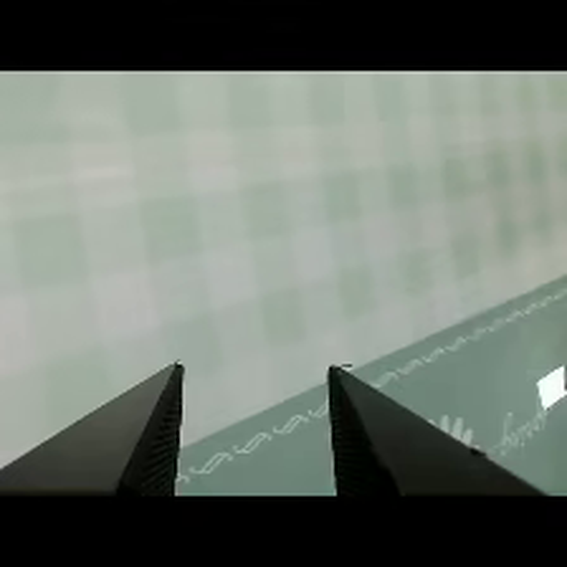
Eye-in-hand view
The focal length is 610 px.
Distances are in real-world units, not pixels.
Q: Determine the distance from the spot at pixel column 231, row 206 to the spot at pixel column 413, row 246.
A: 19.5 centimeters
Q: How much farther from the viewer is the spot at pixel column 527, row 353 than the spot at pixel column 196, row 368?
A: 24.4 centimeters
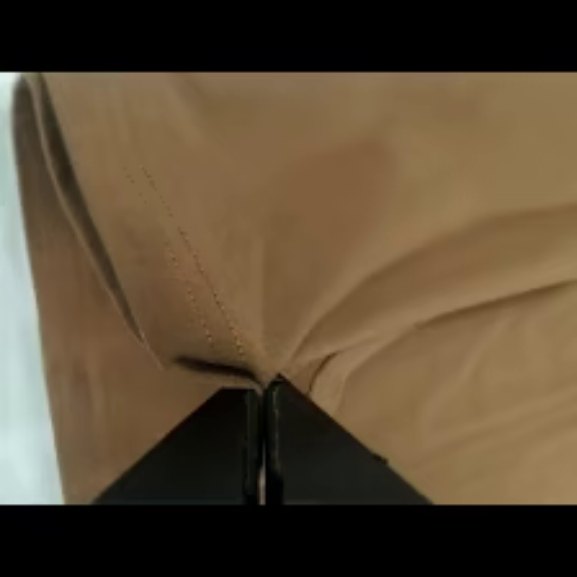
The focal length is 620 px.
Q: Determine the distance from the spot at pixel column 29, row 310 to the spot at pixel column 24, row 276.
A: 1.2 centimeters
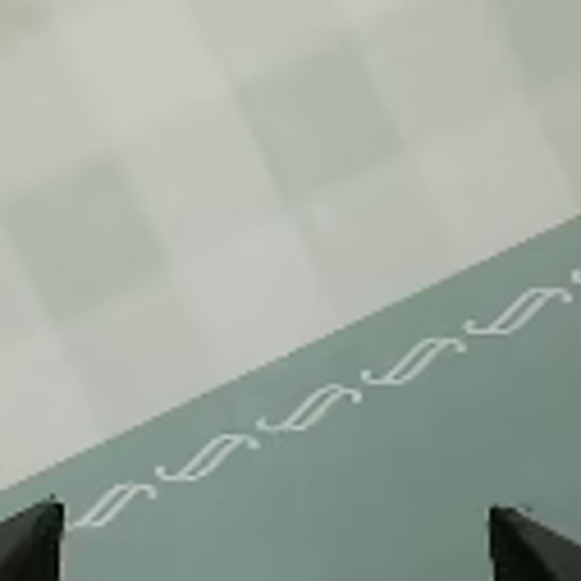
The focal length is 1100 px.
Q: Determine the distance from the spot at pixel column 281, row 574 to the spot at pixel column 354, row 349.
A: 7.5 centimeters
